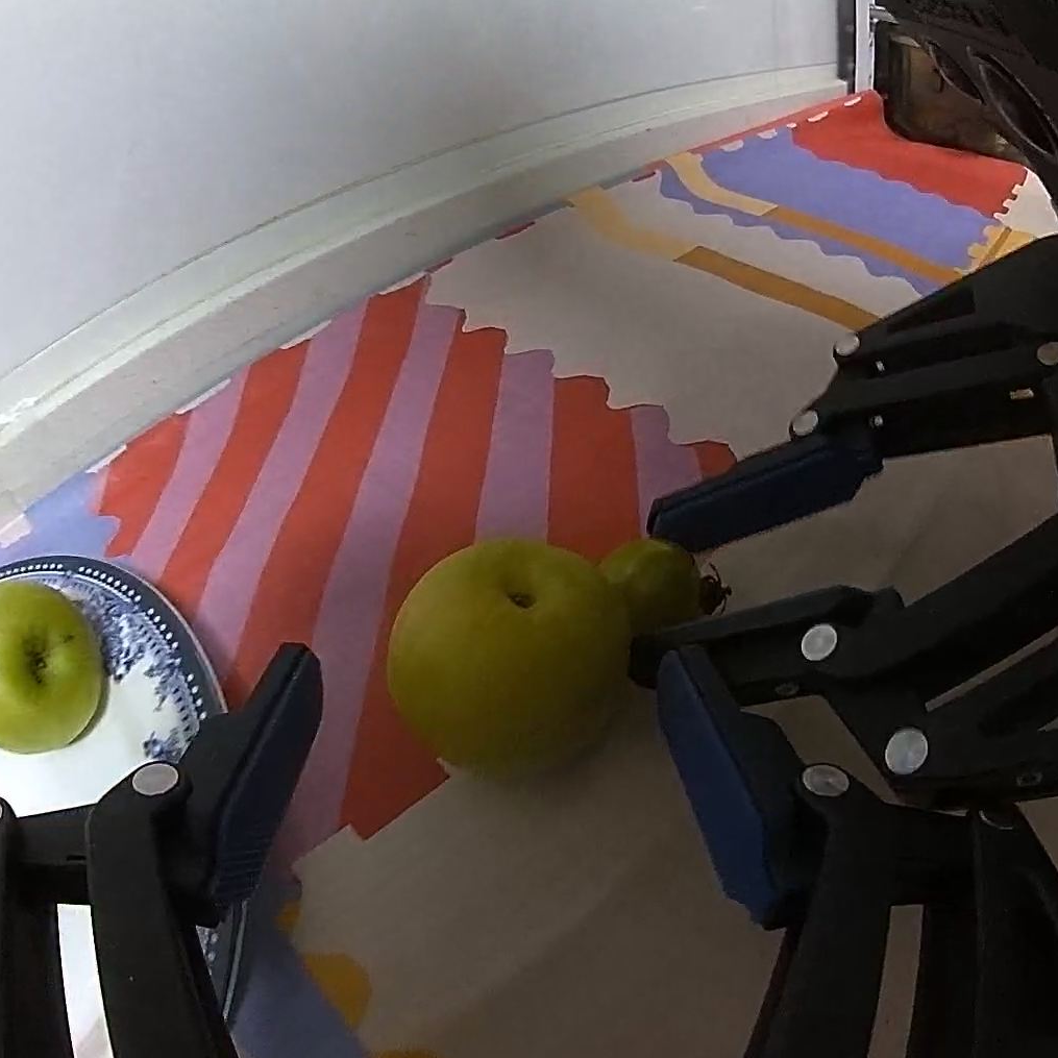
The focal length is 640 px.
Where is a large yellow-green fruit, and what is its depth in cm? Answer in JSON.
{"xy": [509, 654], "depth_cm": 11.0}
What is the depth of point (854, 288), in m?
0.26
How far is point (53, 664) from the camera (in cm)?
13.9
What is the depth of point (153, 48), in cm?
17.6
